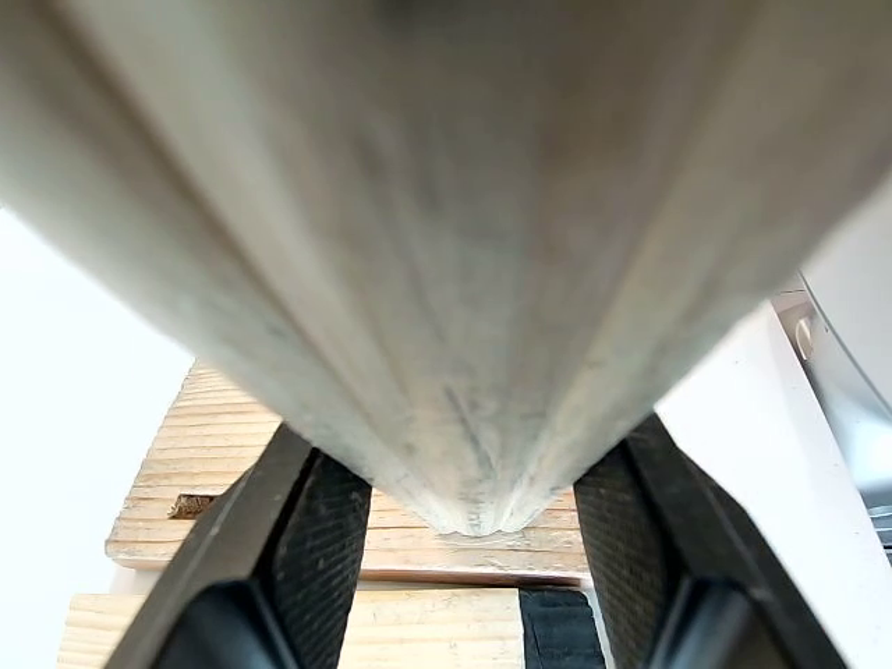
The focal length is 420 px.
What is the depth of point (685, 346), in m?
0.053
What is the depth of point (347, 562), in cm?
7.5
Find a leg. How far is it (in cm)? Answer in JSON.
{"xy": [448, 252], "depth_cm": 4.1}
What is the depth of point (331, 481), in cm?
6.8
